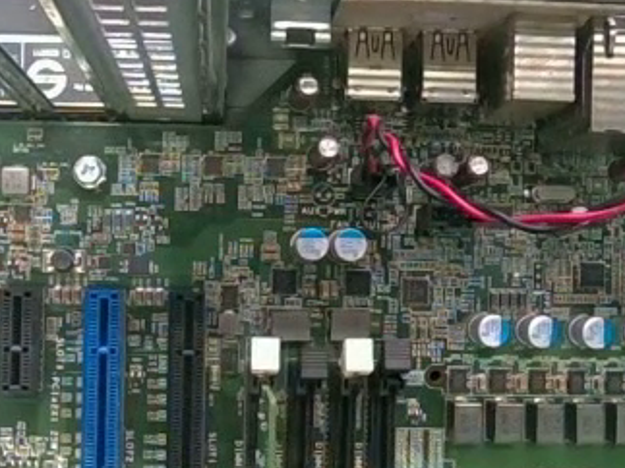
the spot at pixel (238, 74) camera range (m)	0.192
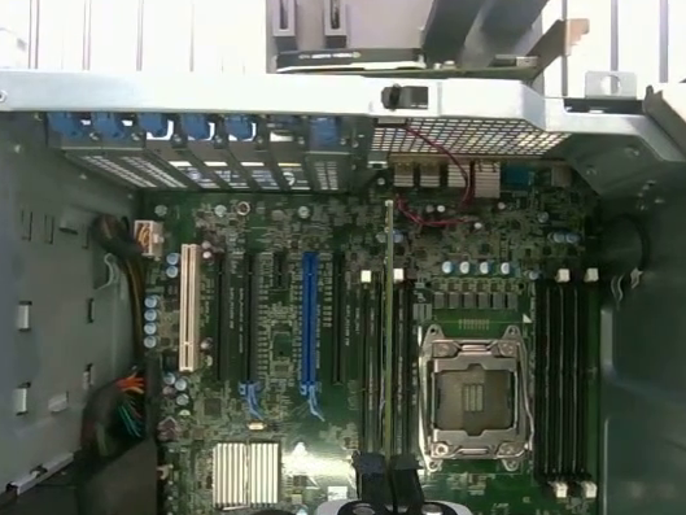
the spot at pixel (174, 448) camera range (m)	0.352
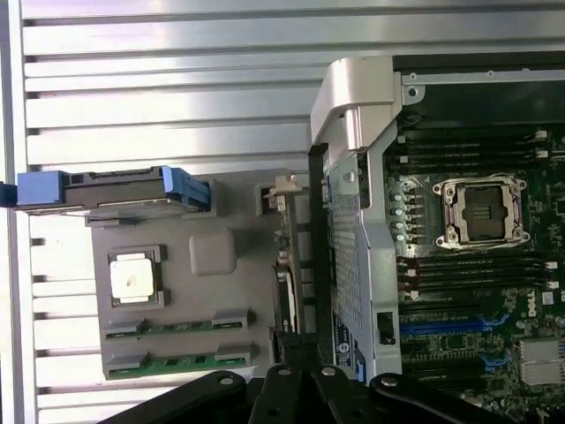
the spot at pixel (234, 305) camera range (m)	0.368
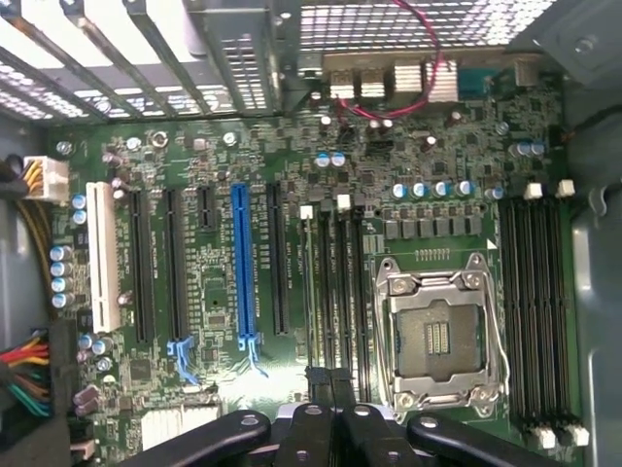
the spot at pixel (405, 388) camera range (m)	0.230
